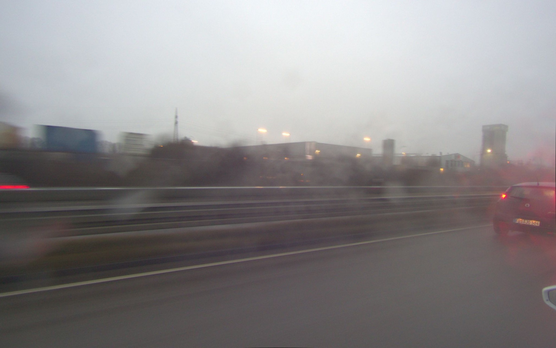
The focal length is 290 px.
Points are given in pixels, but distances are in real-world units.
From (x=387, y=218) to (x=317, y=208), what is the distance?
314 centimetres

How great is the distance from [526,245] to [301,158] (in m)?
22.6

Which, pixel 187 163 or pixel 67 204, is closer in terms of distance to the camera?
pixel 67 204

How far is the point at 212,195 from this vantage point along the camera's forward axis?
19.5 feet

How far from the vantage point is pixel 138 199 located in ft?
17.5

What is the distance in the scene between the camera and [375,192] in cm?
843

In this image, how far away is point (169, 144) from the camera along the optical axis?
3799cm

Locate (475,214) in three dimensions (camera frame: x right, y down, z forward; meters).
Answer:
(4.47, 0.85, 6.53)

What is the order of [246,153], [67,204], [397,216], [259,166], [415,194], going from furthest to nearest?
1. [246,153]
2. [259,166]
3. [415,194]
4. [397,216]
5. [67,204]

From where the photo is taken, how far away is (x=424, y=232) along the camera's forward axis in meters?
7.36

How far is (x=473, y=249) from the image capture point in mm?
6387

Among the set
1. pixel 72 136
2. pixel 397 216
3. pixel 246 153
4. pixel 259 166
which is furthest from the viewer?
pixel 72 136

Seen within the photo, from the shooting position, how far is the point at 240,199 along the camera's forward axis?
660cm

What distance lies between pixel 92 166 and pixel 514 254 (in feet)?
65.6

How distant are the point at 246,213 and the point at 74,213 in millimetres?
3094

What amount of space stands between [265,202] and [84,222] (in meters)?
3.53

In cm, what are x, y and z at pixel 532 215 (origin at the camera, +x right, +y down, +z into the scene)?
(514, 77, 580)

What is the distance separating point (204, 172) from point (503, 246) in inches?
727

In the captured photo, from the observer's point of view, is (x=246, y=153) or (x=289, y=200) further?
(x=246, y=153)

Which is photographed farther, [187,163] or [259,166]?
[259,166]

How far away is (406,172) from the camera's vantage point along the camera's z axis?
32449 mm

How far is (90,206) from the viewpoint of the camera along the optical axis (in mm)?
5173

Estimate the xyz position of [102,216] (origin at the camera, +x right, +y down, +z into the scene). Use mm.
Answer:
(-2975, 653, 4772)
